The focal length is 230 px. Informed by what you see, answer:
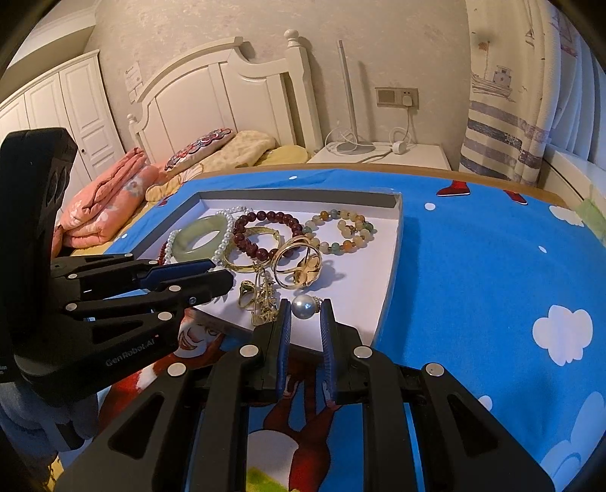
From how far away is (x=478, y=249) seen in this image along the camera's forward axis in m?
0.178

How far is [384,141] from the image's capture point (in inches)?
35.11

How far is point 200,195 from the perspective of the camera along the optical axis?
0.329m

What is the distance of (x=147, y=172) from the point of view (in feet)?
3.280

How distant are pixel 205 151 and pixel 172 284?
93.1 centimetres

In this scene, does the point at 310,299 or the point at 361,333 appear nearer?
the point at 310,299

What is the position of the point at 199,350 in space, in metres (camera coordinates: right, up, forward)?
(-0.083, -0.079, 0.158)

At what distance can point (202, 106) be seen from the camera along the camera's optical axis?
103.4cm

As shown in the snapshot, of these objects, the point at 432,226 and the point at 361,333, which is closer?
the point at 361,333

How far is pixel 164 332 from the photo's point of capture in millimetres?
86

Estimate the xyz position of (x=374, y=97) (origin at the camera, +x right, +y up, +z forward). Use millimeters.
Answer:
(283, 628, 779)

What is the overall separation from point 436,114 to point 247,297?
976 millimetres

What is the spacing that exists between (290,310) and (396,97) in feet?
3.203

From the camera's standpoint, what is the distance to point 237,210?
1.009ft

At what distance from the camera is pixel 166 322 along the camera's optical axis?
88 mm

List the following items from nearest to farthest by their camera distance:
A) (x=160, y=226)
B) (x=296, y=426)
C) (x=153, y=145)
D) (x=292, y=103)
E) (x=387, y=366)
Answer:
(x=387, y=366) → (x=296, y=426) → (x=160, y=226) → (x=292, y=103) → (x=153, y=145)

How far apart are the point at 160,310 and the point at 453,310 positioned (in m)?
0.189

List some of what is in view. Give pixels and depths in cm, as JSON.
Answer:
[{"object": "blue cloth", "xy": [474, 265], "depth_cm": 16.7}]
